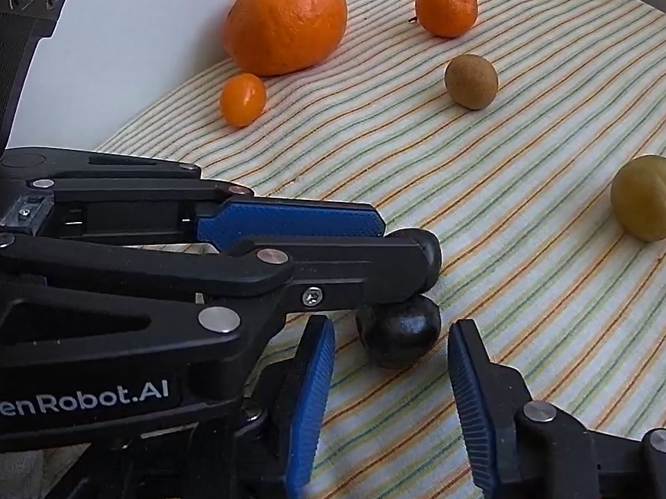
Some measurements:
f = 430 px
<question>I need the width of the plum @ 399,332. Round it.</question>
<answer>about 1 inch</answer>
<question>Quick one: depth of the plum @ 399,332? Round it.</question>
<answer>about 5 inches</answer>
